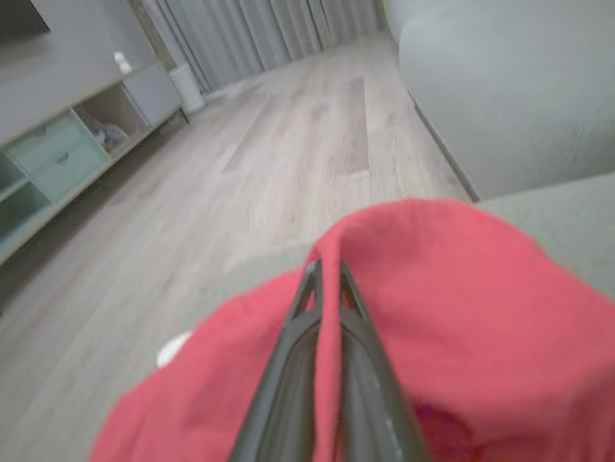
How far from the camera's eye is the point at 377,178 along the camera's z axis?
1.066 metres

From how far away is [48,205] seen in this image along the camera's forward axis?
156.1 centimetres

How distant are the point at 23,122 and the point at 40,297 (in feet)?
3.819

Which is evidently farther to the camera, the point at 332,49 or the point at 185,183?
the point at 332,49

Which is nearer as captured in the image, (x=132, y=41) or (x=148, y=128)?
(x=148, y=128)

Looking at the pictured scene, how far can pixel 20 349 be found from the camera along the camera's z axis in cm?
105.6

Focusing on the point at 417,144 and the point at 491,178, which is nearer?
the point at 491,178

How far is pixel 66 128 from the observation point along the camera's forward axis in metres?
1.678

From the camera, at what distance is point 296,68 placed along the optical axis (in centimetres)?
288.8

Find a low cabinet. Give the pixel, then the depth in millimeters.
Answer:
(43, 161), 1547 millimeters

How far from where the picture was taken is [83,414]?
75.0 centimetres

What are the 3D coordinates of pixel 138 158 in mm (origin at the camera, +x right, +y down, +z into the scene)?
(-1253, -539, 2400)

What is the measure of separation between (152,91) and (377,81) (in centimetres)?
158.8

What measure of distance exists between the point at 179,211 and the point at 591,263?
145.4 cm

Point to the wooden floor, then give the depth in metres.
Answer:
(300, 142), 1.548 metres

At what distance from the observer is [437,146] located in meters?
1.090

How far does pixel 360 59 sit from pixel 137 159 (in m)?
1.813

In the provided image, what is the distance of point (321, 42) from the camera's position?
3.144m

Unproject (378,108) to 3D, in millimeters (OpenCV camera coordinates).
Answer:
(349, -594, 1525)
